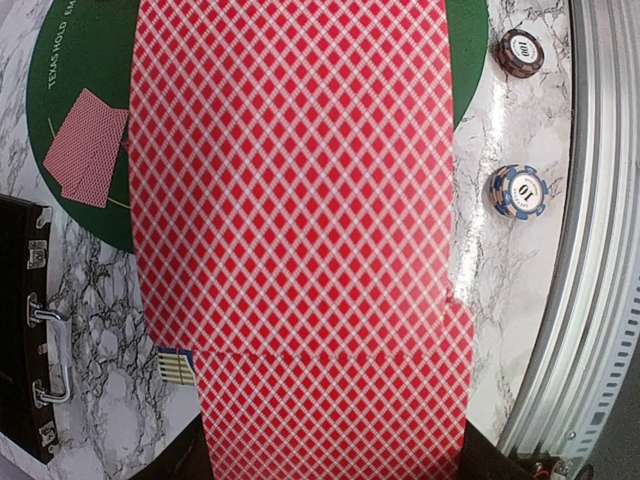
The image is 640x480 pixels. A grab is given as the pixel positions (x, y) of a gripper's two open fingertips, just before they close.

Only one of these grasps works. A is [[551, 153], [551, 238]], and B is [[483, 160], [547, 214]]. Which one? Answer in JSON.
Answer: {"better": "B", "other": "misses"}

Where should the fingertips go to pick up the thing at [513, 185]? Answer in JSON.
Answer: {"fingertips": [[506, 152], [522, 233]]}

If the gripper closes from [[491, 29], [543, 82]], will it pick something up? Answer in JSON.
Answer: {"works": true}

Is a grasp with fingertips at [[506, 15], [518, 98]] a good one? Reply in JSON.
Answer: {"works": true}

